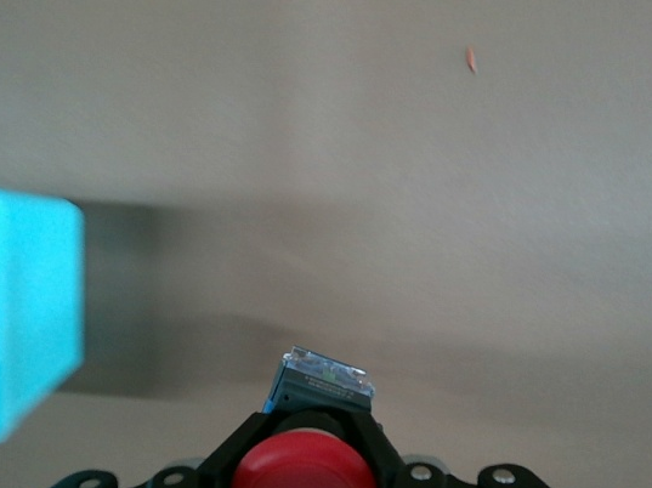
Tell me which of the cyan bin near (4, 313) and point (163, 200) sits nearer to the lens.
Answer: the cyan bin near (4, 313)
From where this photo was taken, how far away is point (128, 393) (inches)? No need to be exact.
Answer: 11 in
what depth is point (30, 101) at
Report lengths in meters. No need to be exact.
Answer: 0.26 m
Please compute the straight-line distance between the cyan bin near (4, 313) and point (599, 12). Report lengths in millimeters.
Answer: 315 mm
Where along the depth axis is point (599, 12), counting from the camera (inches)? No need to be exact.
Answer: 9 in
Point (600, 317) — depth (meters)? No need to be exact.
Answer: 0.26 m
